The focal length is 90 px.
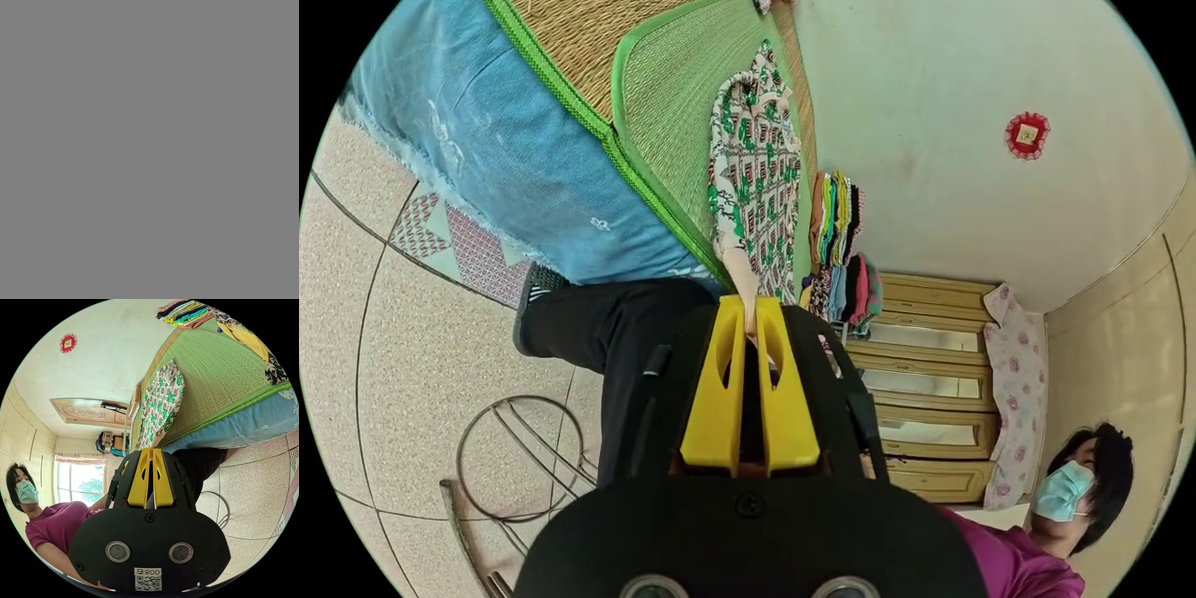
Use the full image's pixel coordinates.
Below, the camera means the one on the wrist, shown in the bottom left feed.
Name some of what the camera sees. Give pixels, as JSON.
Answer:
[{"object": "shirt", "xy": [162, 401]}, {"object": "mat", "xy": [218, 376]}]

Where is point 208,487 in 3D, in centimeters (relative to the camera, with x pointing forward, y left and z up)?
(68.9, -58.3, -34.8)

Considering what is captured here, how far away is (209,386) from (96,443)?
3.13 m

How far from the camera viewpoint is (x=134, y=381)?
1063mm

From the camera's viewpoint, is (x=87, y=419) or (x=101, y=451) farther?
(x=101, y=451)

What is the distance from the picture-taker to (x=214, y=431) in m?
0.22

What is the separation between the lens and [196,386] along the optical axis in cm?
24.9

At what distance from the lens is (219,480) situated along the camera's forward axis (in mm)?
591

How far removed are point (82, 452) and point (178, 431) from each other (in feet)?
12.17

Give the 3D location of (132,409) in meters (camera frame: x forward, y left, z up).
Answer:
(1.144, 0.226, 0.591)

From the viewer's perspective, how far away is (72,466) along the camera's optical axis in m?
2.80

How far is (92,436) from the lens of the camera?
9.705ft

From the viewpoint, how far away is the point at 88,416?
1892 mm

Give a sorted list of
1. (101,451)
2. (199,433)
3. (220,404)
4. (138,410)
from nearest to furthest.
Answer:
(220,404) < (199,433) < (138,410) < (101,451)

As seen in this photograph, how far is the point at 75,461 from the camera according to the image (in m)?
2.64

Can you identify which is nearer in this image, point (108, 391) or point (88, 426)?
point (108, 391)

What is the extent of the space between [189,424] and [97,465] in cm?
362.0

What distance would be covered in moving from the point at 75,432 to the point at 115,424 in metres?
1.67
